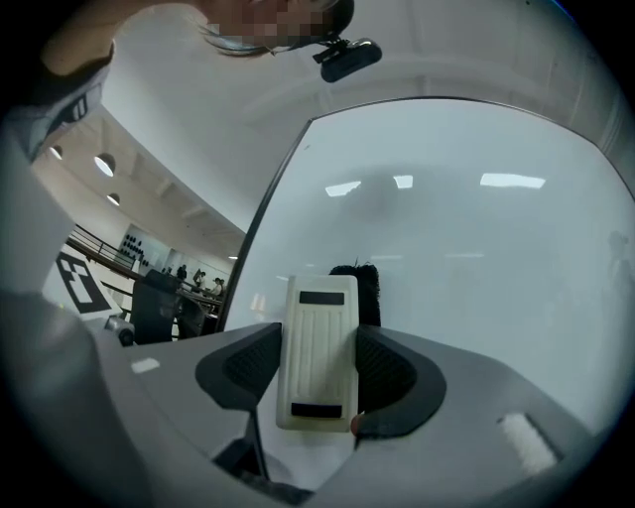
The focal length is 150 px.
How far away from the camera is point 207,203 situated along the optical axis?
1601mm

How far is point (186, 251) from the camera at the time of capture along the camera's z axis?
2769mm

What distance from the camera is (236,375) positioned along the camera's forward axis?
0.156ft

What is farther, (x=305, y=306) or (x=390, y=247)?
(x=390, y=247)

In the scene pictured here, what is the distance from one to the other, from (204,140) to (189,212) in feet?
5.896

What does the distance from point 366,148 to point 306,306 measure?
241 mm

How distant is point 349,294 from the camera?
0.312 feet

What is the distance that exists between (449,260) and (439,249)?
0.013 meters

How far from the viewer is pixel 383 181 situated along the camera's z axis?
0.524 feet

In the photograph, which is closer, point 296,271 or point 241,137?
point 296,271

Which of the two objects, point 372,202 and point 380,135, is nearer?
point 372,202

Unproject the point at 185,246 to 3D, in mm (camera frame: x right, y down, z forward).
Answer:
(-3039, -139, 2735)

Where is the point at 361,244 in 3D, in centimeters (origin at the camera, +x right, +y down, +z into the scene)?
(4.0, -0.8, 13.7)

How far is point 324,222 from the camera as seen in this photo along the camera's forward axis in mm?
166

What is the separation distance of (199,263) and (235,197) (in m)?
2.311

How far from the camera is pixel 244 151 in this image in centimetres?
183.1

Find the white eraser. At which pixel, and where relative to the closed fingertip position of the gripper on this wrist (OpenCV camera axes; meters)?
(317, 347), offset (0.006, 0.006, -0.023)

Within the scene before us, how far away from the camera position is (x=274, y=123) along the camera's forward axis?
1.669 metres
